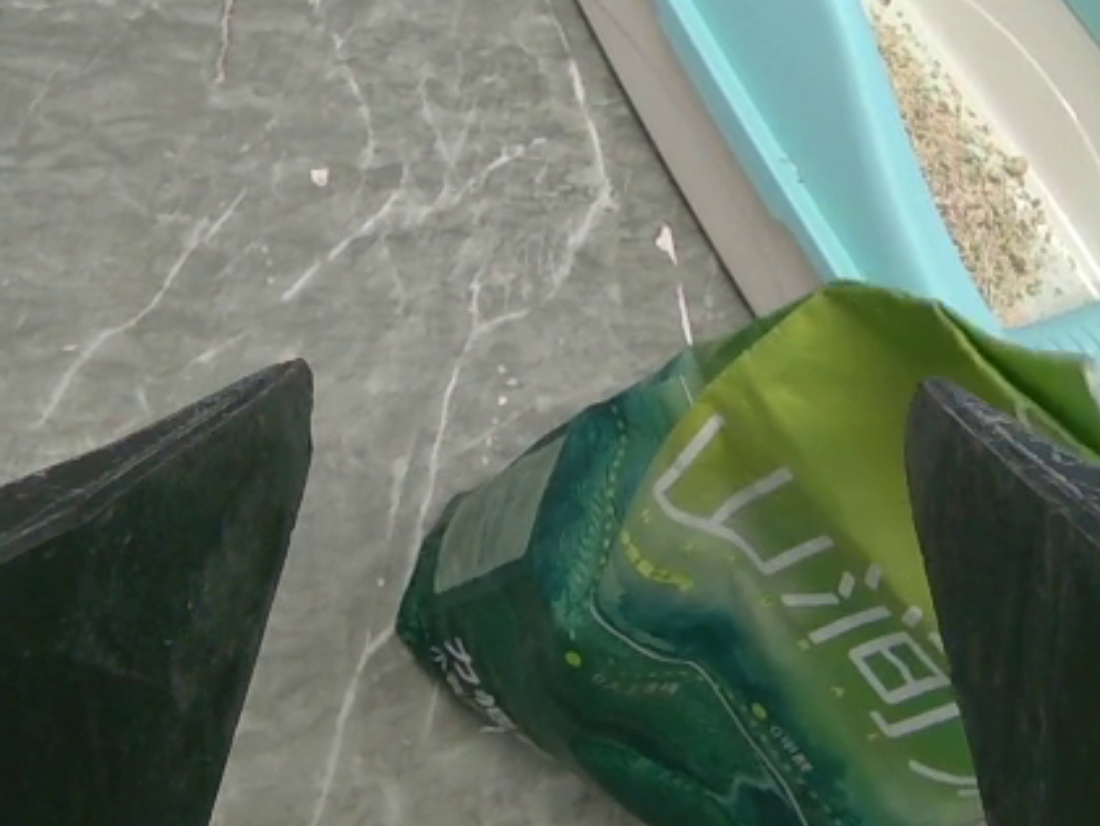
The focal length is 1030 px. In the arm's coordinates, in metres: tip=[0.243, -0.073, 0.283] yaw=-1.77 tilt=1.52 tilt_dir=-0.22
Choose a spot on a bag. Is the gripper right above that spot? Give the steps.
Bag: pixel (782, 639)
Spot straight below the gripper: (302, 751)
Error right in the image ~ 0.079 m
Error up in the image ~ 0.000 m
Image right, in the arm's axes = (cos(yaw), sin(yaw)) = (cos(-1.77), sin(-1.77)) = (-0.198, -0.980)
Image up, in the arm's axes = (-sin(yaw), cos(yaw)) = (0.980, -0.198)
Move = error right * image right + error up * image up = 0.079 * (-0.198, -0.980) + 0.000 * (0.980, -0.198) = (-0.016, -0.077) m
Target = tip + move = (0.243, -0.073) + (-0.016, -0.077) = (0.227, -0.150) m
Distance to move = sqrt((-0.016)**2 + (-0.077)**2) = 0.079 m
Lined up (within 0.02 m)? 0.079 >= 0.02, so no
